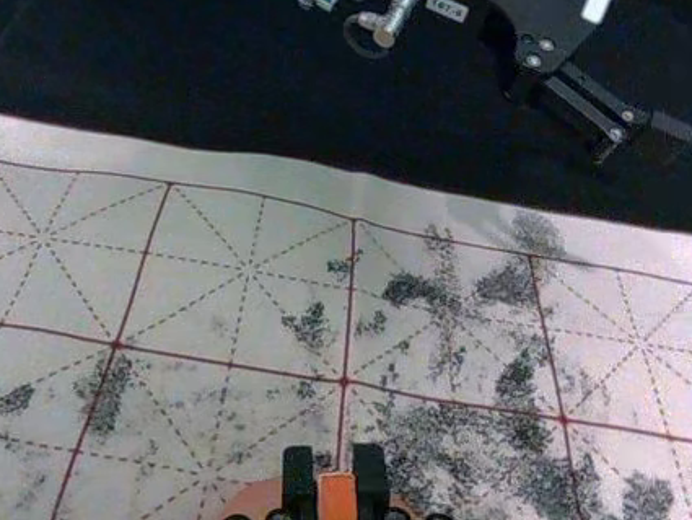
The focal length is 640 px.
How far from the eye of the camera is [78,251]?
294 millimetres

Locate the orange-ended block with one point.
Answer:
[337, 515]

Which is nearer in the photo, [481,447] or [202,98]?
[481,447]

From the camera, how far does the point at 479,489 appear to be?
25.7 centimetres

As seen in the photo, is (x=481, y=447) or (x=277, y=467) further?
(x=481, y=447)

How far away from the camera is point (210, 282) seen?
0.974 feet

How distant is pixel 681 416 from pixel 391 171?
0.19 metres

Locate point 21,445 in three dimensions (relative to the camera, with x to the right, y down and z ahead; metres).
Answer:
(-0.120, 0.069, 0.229)

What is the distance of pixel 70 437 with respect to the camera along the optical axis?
9.28 inches

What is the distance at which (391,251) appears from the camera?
33.5 centimetres

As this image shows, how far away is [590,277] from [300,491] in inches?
9.84

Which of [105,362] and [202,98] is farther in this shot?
[202,98]

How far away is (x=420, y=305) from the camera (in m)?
0.31

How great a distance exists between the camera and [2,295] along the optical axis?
0.27 metres

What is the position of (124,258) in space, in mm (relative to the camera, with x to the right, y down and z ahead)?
(-105, -1, 297)

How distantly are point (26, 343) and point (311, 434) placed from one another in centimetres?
12.4

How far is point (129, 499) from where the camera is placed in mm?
226

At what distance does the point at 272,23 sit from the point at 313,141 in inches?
5.37
